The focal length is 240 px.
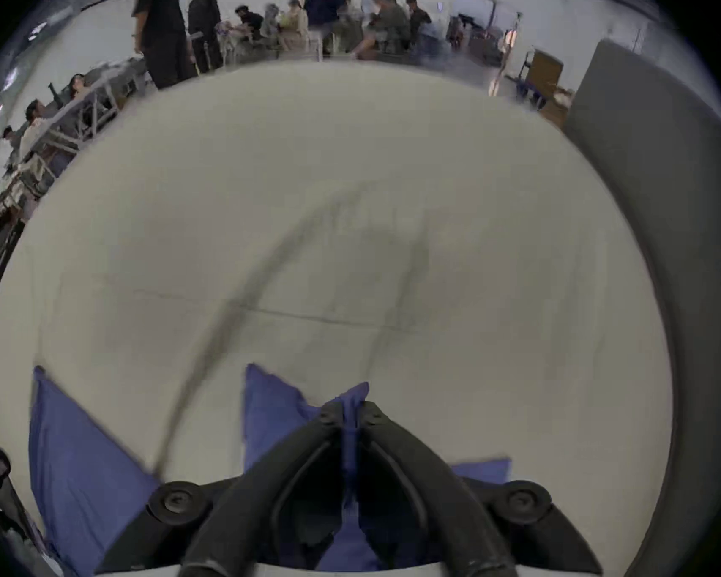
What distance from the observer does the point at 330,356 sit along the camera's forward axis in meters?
0.17

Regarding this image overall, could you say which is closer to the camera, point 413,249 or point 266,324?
point 266,324

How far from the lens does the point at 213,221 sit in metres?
0.22

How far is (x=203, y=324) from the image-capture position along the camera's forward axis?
17.2 centimetres

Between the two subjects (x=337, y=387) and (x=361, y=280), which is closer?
(x=337, y=387)

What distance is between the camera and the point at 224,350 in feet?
0.55

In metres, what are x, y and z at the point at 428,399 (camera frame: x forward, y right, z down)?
(0.165, 0.052, 0.083)

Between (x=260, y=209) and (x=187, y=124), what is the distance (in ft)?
1.31

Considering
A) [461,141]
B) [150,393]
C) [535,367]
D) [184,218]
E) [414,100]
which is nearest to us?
[150,393]

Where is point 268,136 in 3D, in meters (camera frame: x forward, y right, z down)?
(0.302, -0.136, -0.233)

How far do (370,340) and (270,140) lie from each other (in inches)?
12.49

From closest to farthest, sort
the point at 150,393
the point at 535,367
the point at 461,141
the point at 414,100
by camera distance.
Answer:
the point at 150,393, the point at 535,367, the point at 461,141, the point at 414,100

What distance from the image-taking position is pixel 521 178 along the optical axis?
316 mm

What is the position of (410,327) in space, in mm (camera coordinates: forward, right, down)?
(189, 40, 31)

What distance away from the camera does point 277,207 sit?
23.4 centimetres

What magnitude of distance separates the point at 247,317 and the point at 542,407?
0.908ft

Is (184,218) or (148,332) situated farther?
(184,218)

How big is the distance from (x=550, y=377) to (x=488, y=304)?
101mm

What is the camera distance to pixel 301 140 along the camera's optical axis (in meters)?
0.30

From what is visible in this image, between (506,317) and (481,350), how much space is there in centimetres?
4.5

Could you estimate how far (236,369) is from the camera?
167 millimetres

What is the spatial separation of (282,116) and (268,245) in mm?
298

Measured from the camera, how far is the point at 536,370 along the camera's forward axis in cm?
18.0
